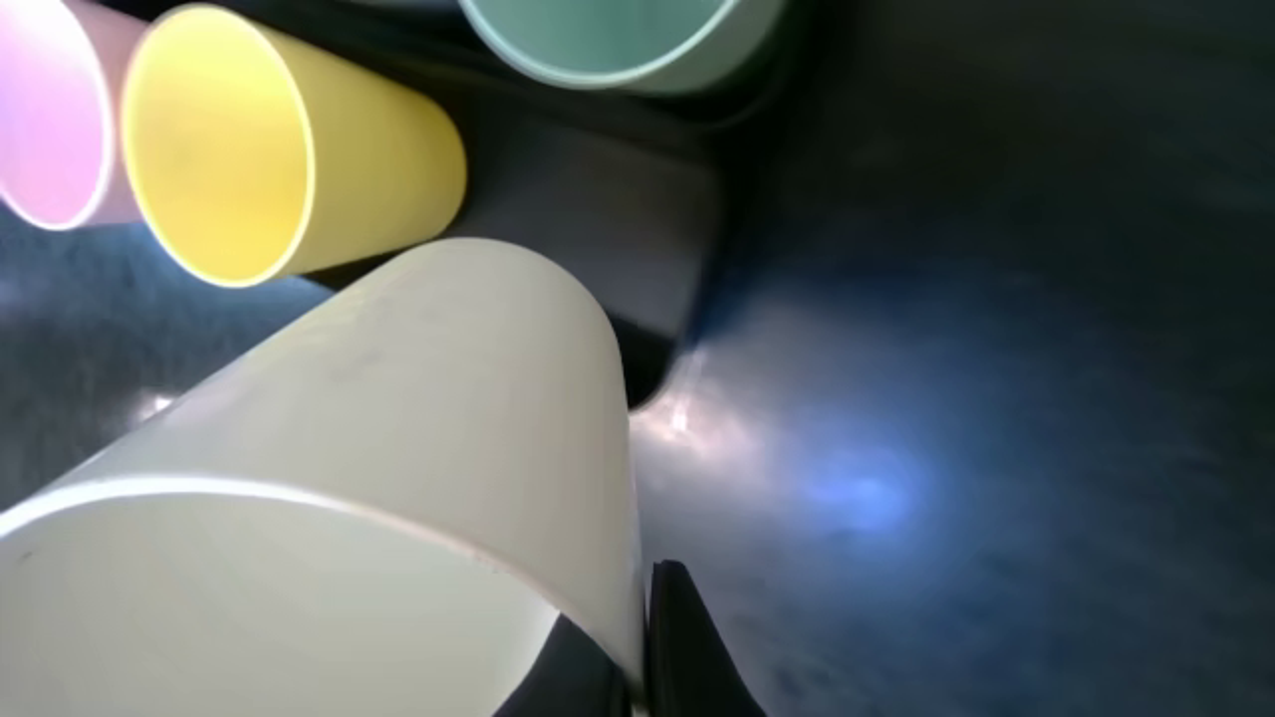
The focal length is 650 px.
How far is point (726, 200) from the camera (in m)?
0.21
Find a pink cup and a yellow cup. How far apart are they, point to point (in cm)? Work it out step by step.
Pink cup: pixel (68, 40), depth ≈ 20.3 cm
Yellow cup: pixel (236, 166), depth ≈ 19.9 cm
Gap across the image ≈ 6.8 cm
Depth gap = 20.3 - 19.9 = 0.4 cm
Total distance = sqrt(gap across the image^2 + depth gap^2) = sqrt(6.8^2 + 0.4^2) = 6.8 cm
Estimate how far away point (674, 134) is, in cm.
20.9
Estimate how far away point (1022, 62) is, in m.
0.17
